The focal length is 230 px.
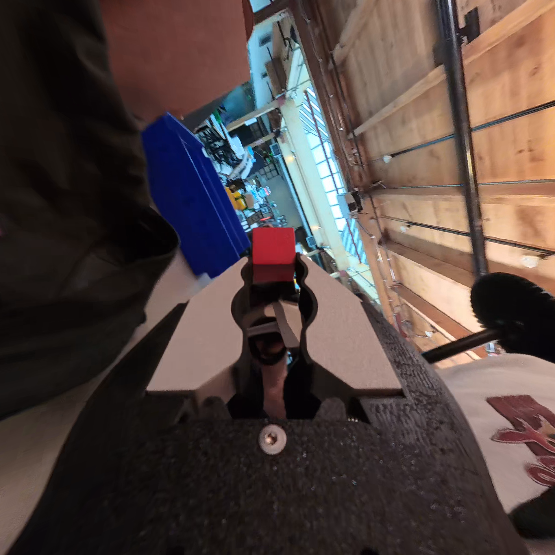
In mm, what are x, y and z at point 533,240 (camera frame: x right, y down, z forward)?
(2519, -360, 2291)

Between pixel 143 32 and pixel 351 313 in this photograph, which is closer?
pixel 351 313

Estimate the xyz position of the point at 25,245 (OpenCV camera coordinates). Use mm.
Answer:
(-182, -23, 168)

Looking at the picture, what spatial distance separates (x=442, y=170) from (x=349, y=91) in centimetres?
270.7

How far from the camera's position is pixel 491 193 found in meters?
2.26

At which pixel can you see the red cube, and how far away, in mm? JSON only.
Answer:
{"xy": [272, 253], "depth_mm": 132}

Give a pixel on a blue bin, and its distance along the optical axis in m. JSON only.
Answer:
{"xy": [186, 192], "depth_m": 0.425}

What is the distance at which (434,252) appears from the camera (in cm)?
397.4

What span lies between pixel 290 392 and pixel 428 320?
499.8 cm

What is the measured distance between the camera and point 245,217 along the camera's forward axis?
3.85m

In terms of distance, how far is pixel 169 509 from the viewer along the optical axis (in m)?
0.04

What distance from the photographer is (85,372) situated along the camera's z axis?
0.15 meters

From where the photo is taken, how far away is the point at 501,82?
200.5 cm

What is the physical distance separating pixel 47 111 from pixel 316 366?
24.6 cm

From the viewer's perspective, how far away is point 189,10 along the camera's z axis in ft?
0.93

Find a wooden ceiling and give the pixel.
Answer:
(450, 150)

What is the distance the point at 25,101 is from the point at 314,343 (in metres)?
0.24

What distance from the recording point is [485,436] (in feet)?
0.72

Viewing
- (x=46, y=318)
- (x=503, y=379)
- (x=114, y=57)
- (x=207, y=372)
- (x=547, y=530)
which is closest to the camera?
(x=207, y=372)

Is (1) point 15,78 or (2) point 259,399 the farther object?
(2) point 259,399
